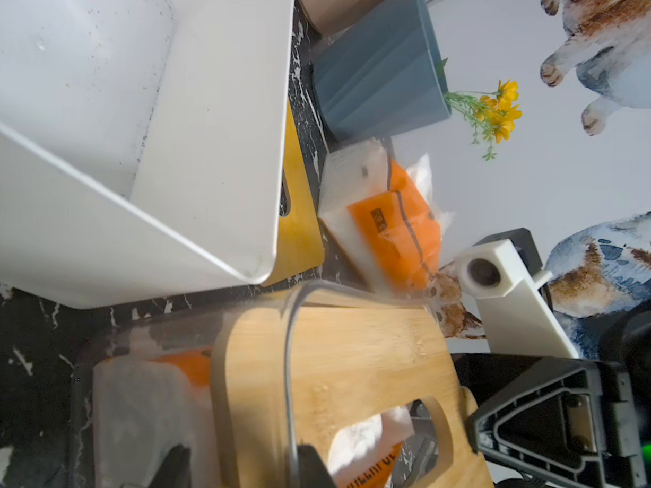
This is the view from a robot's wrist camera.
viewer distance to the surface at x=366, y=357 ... 5 inches
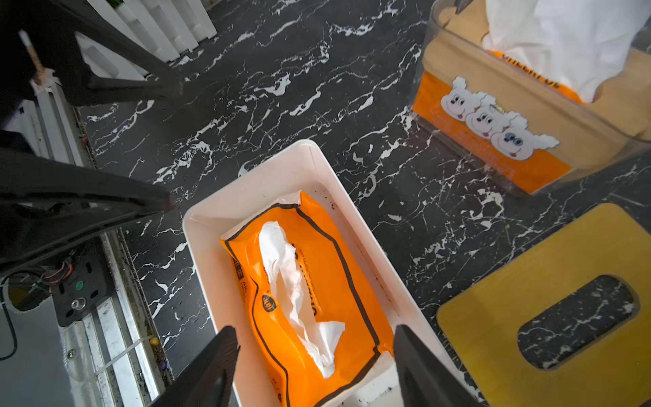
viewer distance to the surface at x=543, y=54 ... 7 inches
